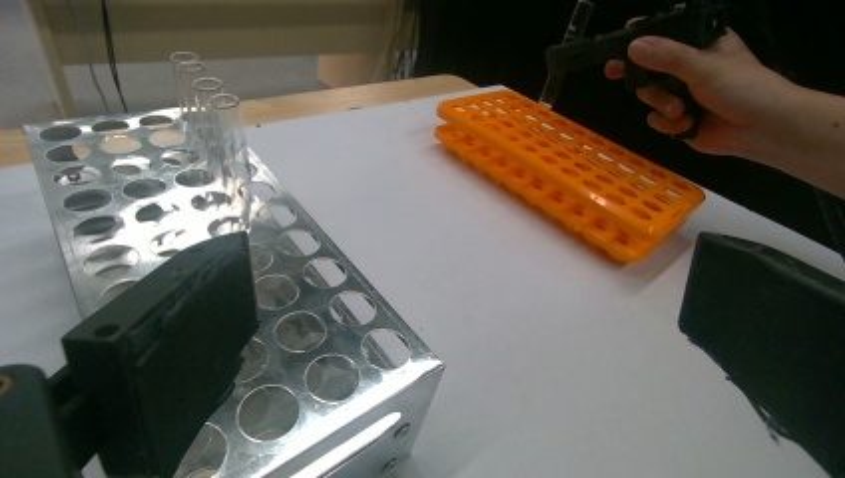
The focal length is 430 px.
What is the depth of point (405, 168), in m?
0.42
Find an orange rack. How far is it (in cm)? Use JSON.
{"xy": [616, 200], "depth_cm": 35.6}
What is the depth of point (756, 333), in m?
0.07
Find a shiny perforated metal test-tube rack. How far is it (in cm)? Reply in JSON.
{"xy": [321, 415], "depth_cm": 14.1}
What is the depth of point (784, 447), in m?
0.25
